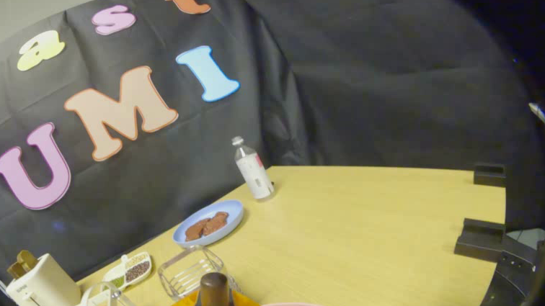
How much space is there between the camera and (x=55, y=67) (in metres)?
0.616

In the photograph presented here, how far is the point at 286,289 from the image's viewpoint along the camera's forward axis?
0.955ft

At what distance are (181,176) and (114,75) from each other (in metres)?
0.583

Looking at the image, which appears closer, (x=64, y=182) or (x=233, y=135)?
(x=64, y=182)

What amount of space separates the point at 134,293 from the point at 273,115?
39.70 inches

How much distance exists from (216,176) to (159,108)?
1.320 ft

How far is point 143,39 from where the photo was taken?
0.871 metres

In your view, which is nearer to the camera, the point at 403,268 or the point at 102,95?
the point at 403,268

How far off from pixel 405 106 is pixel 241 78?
29.61 inches

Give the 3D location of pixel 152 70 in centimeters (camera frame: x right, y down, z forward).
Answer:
(-48.1, -44.1, 87.9)

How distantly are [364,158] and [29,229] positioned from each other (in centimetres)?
149.7

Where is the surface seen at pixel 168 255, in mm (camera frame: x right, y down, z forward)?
(-262, 297, 506)

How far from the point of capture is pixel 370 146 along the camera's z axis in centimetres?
106.9

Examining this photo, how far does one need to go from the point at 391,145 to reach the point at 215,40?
3.309ft

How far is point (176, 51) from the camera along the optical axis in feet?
3.164

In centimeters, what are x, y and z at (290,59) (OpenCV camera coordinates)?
(12.4, -59.4, 120.5)

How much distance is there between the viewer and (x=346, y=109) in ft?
3.587

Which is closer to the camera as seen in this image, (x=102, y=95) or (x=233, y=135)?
(x=102, y=95)

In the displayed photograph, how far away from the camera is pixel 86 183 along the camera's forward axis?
653 mm

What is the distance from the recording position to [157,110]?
0.863 meters

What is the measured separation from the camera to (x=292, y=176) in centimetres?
82.1

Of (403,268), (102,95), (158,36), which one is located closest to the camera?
(403,268)

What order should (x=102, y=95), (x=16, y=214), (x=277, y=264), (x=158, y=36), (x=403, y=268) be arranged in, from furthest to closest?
(x=158, y=36) → (x=102, y=95) → (x=16, y=214) → (x=277, y=264) → (x=403, y=268)
